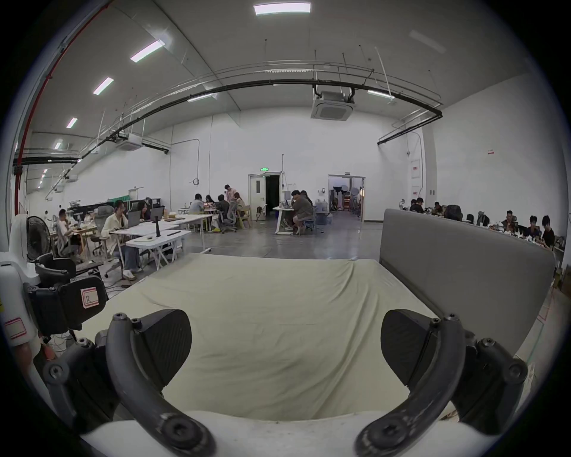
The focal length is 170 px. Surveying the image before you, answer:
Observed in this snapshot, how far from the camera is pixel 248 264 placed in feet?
4.736

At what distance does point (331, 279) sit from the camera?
3.808 feet

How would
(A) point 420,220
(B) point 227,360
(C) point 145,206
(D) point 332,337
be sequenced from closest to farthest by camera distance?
1. (B) point 227,360
2. (D) point 332,337
3. (A) point 420,220
4. (C) point 145,206

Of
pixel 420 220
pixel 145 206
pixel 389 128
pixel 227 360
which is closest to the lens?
pixel 227 360

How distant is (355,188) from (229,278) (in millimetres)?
7527

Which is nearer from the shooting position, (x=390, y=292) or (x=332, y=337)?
(x=332, y=337)

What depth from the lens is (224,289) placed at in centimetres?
102.1

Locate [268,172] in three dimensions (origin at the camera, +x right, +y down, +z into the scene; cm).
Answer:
(-71.7, -246.3, 711.3)

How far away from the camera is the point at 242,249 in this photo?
3.499m

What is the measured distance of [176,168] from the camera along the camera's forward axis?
7335 millimetres

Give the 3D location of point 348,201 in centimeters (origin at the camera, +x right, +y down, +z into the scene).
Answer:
(301.8, -131.2, 764.7)

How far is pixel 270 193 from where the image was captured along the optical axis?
7477 mm

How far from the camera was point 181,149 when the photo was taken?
7139 millimetres

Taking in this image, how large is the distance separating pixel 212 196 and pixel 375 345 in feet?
26.796

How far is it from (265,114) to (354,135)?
13.774ft

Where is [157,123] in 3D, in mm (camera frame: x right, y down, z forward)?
(-6842, -5623, 6152)

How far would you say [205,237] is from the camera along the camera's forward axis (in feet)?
14.760

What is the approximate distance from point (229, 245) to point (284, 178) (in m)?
4.434

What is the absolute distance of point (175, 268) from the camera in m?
1.260

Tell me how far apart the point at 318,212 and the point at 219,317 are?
5.872 m

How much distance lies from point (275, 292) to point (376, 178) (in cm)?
767.5

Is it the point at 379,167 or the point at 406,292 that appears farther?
the point at 379,167

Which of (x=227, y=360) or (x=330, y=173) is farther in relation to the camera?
(x=330, y=173)
